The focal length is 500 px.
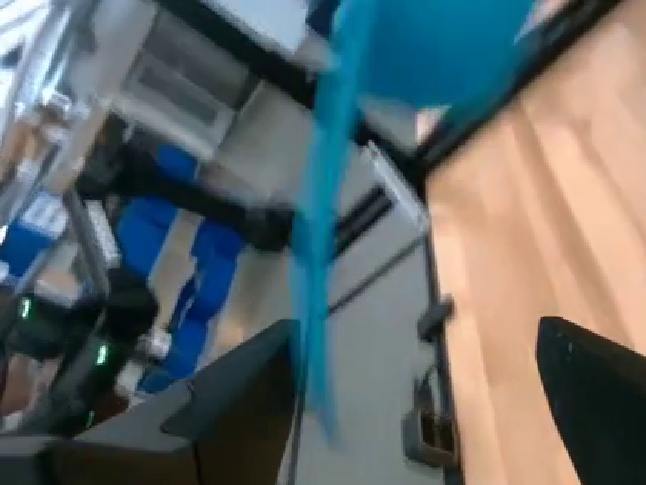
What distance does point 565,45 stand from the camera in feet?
1.985

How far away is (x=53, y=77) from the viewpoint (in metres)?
4.099

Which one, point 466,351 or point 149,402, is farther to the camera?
point 466,351

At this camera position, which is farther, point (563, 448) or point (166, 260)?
point (166, 260)

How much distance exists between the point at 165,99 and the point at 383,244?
423.0cm

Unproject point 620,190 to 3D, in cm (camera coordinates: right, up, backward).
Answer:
(27.3, 4.8, -43.4)

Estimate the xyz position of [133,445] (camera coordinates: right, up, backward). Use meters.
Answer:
(-0.021, -0.023, -0.057)

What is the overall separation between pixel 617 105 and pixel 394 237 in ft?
1.175

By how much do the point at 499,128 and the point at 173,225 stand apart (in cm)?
323.6

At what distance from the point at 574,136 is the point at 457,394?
0.996ft

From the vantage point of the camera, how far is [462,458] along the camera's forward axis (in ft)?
1.472

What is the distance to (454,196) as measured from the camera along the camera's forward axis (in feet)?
2.197

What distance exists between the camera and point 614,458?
7.4cm

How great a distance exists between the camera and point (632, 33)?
51.4 centimetres

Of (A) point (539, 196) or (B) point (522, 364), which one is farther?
(A) point (539, 196)

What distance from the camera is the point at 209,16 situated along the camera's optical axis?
2.033ft

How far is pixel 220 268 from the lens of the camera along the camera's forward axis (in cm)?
367.1
